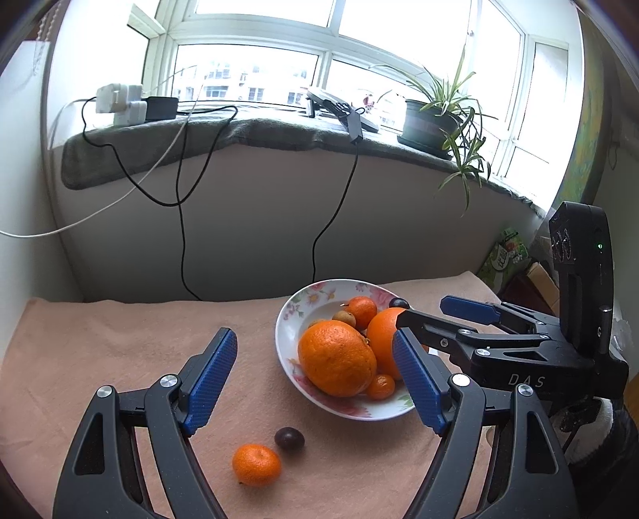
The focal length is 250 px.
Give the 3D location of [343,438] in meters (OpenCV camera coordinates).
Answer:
(0.026, 0.156, 0.180)

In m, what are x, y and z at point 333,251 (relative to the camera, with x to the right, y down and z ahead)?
(0.036, -0.027, 0.478)

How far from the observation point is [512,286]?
672 millimetres

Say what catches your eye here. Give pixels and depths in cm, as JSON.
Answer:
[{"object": "potted plant", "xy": [431, 119], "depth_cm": 42.6}, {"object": "small mandarin", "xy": [256, 463], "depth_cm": 12.7}, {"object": "floral white bowl", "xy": [290, 361], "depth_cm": 21.1}, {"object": "dark fruit", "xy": [290, 438], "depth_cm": 15.8}, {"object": "green packet", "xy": [504, 257], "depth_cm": 66.7}]

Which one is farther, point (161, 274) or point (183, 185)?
point (161, 274)

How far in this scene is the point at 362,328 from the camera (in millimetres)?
259

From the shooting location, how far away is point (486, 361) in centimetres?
8.2

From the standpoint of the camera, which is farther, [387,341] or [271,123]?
[271,123]

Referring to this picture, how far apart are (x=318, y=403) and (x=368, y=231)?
1.205 ft

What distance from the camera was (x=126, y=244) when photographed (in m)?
0.324

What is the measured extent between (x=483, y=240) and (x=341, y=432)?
2.473 feet

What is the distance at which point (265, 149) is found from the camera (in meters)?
0.323

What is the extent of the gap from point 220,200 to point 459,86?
0.575m

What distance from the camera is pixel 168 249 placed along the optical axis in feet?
1.168

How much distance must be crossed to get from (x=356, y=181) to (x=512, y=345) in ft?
1.197

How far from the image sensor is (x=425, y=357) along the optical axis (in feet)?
0.274

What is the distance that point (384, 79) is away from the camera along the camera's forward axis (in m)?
0.952

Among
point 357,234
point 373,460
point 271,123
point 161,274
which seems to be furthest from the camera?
point 357,234
